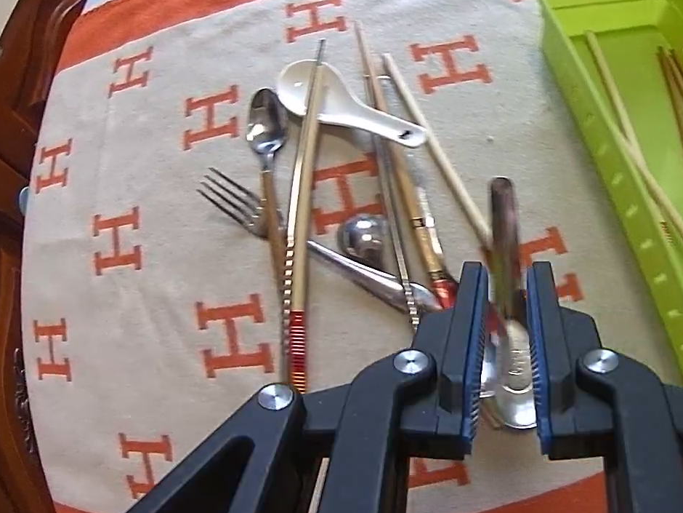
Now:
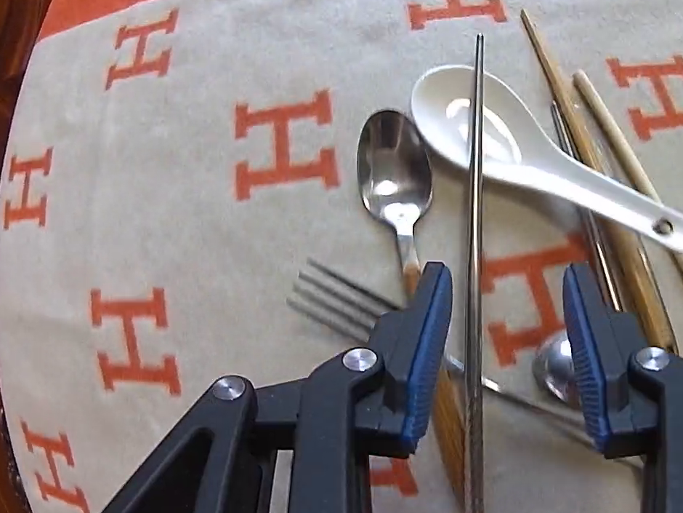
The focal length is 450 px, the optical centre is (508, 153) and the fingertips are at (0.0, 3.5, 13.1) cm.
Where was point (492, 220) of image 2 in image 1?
[323, 149]
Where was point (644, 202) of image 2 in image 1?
[403, 124]
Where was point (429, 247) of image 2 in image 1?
[282, 163]
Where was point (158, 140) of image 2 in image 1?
[141, 124]
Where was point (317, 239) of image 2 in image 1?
[225, 166]
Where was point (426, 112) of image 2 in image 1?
[285, 88]
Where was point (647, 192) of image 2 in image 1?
[418, 123]
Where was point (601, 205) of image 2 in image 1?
[378, 129]
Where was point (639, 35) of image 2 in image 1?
[439, 25]
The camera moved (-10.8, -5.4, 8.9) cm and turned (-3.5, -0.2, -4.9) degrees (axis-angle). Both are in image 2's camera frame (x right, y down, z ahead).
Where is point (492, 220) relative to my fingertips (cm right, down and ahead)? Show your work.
In image 1: (323, 149)
Lens distortion: too large to triangulate
Estimated depth ≈ 17.1 cm
Right of the camera = (x - centre x) · depth / focal length = (492 - 508) · 17.1 / 450 = -0.6 cm
Down from the camera = (y - centre y) · depth / focal length = (220 - 153) · 17.1 / 450 = 2.5 cm
Offset = (right, down, depth) - fingertips = (-0.6, 2.5, 17.1) - (0.0, 3.5, 13.1) = (-0.6, -1.0, 4.0) cm
Between the fingers? no
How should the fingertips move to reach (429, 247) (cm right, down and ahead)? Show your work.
In image 1: (282, 163)
Lens distortion: too large to triangulate
Estimated depth ≈ 16.3 cm
Right of the camera ≈ -3.0 cm
Down from the camera ≈ 3.5 cm
Offset = (right, down, depth) - fingertips = (-3.0, 3.5, 16.3) - (0.0, 3.5, 13.1) = (-3.0, 0.0, 3.2) cm
Between the fingers? no
